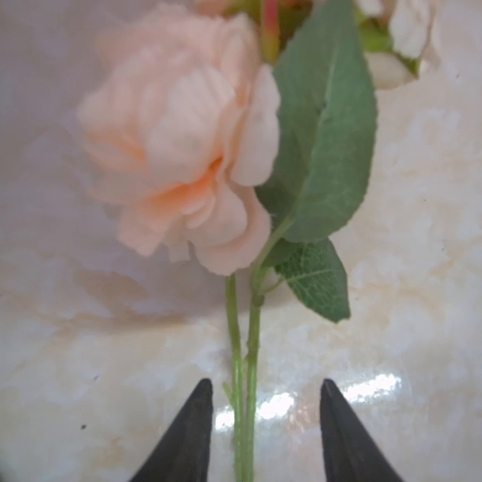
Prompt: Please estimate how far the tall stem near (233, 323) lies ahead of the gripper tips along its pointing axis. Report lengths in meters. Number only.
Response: 0.032

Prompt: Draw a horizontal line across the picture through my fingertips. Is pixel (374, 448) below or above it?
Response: Below.

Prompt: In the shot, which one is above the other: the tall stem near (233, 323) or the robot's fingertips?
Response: The tall stem near (233, 323).

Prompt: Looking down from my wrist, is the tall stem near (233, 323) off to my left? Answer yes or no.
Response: Yes.

